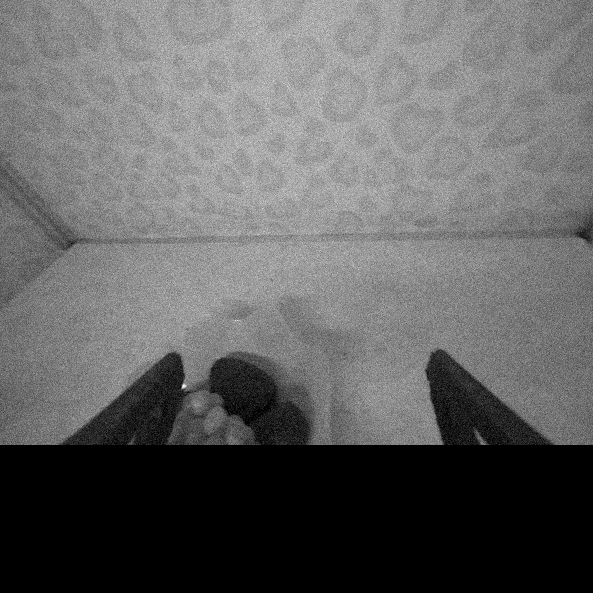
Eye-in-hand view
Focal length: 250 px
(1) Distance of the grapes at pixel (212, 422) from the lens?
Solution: 23.1cm
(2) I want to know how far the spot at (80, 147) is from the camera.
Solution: 53.5cm
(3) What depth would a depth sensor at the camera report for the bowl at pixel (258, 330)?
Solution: 33.7cm
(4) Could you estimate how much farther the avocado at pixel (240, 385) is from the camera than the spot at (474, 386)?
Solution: 21.9cm
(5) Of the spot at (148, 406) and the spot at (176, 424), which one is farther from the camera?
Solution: the spot at (176, 424)
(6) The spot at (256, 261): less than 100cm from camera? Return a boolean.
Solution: true
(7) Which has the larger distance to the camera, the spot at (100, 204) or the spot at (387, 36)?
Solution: the spot at (100, 204)
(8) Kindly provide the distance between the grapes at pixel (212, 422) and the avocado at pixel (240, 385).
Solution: 6.0cm
